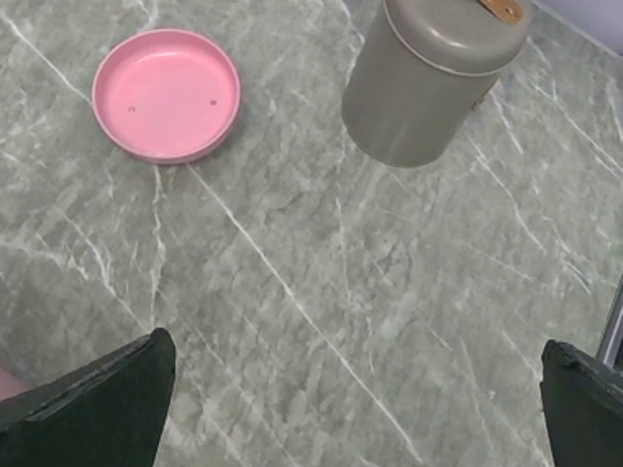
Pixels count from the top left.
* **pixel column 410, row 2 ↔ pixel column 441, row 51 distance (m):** 0.04
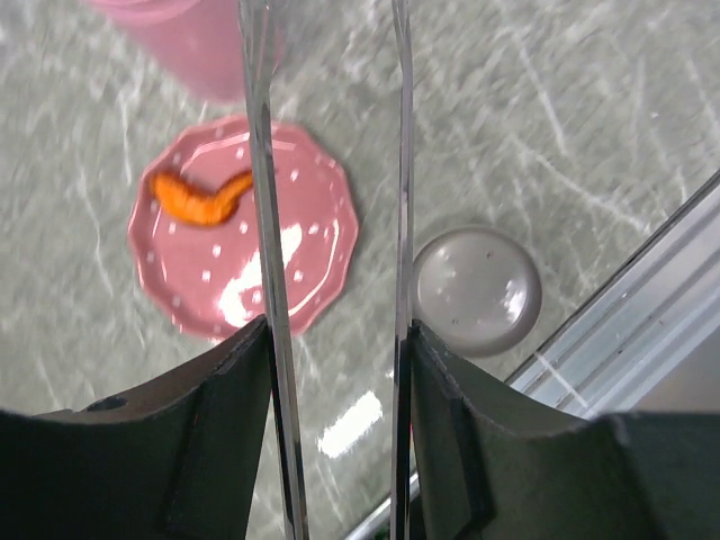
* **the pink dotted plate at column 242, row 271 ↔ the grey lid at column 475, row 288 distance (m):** 0.20
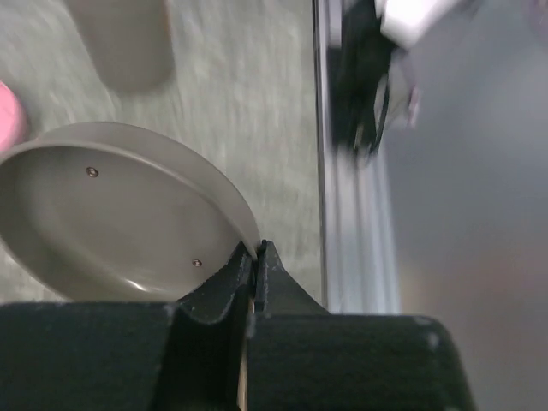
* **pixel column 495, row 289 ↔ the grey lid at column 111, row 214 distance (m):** 0.48
